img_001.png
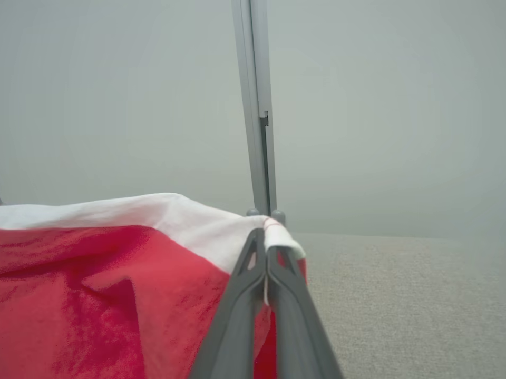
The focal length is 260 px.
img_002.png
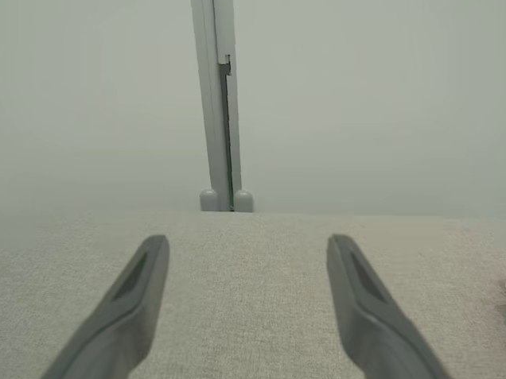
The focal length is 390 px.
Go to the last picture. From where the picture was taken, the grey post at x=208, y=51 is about 697 millimetres away.
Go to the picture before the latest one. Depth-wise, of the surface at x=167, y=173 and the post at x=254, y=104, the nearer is the post at x=254, y=104.
